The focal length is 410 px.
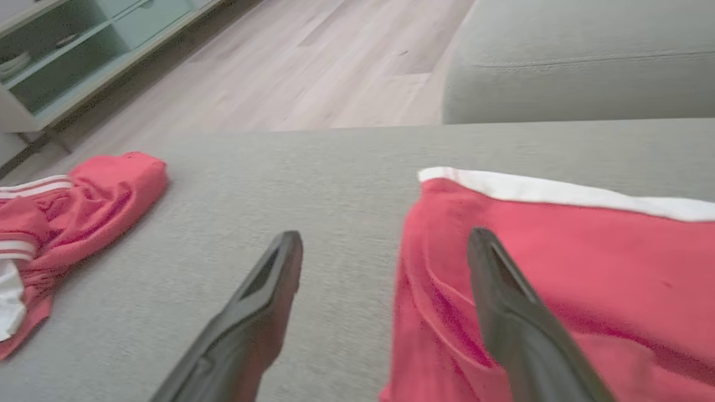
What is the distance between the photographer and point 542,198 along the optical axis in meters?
0.173

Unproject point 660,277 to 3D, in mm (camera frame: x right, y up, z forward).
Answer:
(102, -26, 132)

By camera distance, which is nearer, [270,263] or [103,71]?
[270,263]

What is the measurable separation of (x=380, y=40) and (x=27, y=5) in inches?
65.48

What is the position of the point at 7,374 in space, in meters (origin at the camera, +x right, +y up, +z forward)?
(-0.268, -0.133, 0.317)

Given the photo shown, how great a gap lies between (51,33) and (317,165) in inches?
82.02

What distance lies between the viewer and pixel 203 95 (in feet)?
5.859

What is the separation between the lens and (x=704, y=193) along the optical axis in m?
0.209

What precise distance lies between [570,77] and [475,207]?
350 millimetres

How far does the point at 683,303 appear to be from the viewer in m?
0.123

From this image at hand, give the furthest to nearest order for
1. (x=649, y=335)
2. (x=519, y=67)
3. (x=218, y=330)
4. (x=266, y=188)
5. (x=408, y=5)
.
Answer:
(x=408, y=5) > (x=519, y=67) > (x=266, y=188) > (x=649, y=335) > (x=218, y=330)

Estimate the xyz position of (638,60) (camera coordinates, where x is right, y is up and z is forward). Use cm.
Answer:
(28.4, 14.2, 40.2)

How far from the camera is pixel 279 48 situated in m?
1.887

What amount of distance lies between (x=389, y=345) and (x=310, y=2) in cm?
236.6

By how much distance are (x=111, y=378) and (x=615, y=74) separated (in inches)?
20.21

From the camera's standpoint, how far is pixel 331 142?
40.2 centimetres

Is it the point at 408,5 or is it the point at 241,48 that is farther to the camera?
the point at 241,48

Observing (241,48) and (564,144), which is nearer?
(564,144)

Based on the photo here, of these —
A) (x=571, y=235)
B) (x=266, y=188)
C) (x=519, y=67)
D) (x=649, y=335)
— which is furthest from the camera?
(x=519, y=67)

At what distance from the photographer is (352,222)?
289 mm

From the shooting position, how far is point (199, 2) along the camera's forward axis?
2.286 meters

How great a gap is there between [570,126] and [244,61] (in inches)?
72.47

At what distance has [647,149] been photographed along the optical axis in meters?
0.251
